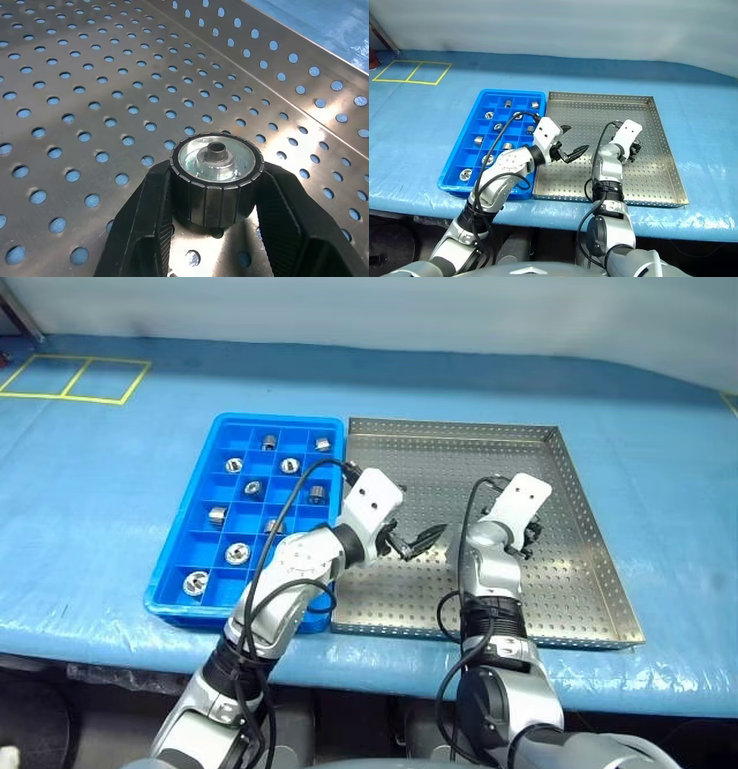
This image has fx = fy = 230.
range the roller at (216, 176) to the surface at (272, 187) (cm): 2
farther of the roller at (216, 176) and the surface at (87, 125): surface at (87, 125)
Euclidean distance the surface at (76, 197) to the surface at (87, 125) (cm): 4
